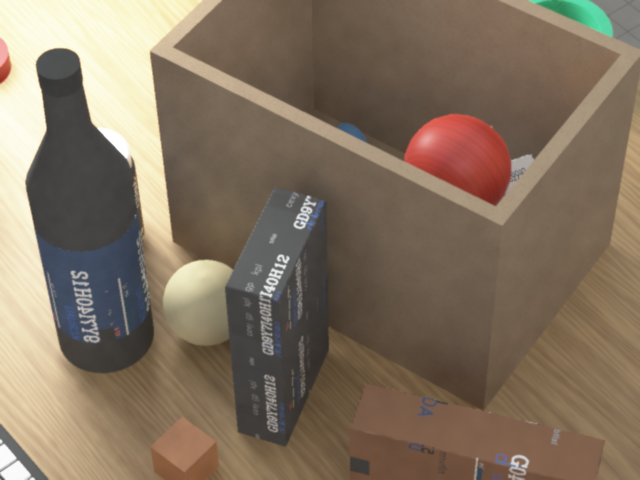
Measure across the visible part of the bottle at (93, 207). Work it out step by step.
True span ≈ 7.5 cm
Endpoints: (32, 220), (135, 199)
Span in the image = √((135 - 32)² + (220 - 199)²) = 105 px
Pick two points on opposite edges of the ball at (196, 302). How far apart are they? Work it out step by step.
True span ≈ 6.3 cm
Endpoints: (194, 343), (199, 261)
Span in the image = √((199 - 194)² + (343 - 261)²) = 82 px
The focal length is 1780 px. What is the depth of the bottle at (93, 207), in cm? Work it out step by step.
Depth = focal length · true span / span in the image = 1780 · 7.5 / 105 = 127.1 cm
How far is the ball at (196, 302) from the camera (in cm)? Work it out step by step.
Depth = focal length · true span / span in the image = 1780 · 6.3 / 82 = 136.8 cm
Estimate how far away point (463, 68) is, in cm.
140.4
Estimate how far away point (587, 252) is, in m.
1.412
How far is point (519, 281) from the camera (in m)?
1.283
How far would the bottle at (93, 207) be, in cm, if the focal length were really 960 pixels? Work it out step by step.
Depth = focal length · true span / span in the image = 960 · 7.5 / 105 = 68.6 cm
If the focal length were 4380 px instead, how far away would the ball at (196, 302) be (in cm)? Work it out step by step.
Depth = focal length · true span / span in the image = 4380 · 6.3 / 82 = 336.5 cm
